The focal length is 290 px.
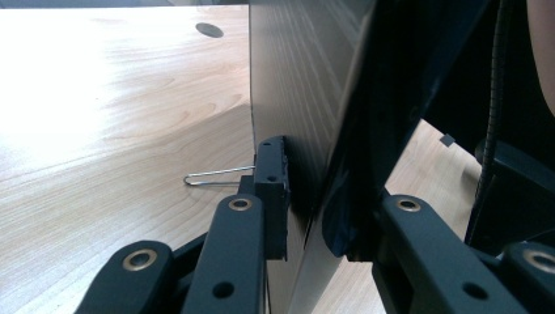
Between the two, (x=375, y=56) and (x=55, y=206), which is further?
(x=55, y=206)

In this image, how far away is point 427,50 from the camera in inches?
1.99

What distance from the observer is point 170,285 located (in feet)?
0.200

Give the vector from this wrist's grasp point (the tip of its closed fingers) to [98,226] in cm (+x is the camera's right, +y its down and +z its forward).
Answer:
(-15.1, 5.3, 11.1)

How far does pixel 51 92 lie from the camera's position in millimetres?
291

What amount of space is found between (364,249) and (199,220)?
20.0 centimetres

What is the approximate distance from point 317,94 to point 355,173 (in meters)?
0.023

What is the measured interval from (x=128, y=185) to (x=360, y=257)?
0.232m

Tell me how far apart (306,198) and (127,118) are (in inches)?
11.15

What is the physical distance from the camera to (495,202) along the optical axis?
0.412 m

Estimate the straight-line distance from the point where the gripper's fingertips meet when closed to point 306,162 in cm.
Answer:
2.7

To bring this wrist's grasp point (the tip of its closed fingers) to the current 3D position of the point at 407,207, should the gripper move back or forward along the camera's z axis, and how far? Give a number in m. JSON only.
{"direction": "back", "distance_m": 0.035}

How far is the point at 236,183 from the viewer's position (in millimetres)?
300

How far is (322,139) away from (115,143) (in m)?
0.269

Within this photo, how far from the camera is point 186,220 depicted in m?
0.253

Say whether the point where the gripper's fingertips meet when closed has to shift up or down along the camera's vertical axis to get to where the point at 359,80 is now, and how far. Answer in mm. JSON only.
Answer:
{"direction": "up", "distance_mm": 17}

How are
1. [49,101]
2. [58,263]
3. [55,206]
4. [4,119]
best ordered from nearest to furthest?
[58,263], [55,206], [4,119], [49,101]

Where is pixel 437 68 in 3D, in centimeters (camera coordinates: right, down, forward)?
(3.0, -1.7, 5.3)

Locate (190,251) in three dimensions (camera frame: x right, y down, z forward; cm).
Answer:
(-2.2, 2.4, 7.0)

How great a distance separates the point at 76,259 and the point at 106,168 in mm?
85

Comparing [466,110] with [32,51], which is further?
[466,110]

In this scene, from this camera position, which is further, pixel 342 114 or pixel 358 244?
pixel 358 244

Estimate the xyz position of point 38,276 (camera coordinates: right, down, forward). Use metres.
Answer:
(-0.160, 0.080, 0.188)

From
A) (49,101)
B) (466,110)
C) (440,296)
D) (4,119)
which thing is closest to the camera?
(440,296)

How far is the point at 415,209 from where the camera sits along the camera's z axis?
73 millimetres

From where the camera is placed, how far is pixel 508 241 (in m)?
0.432

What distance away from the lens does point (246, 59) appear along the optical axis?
481 millimetres
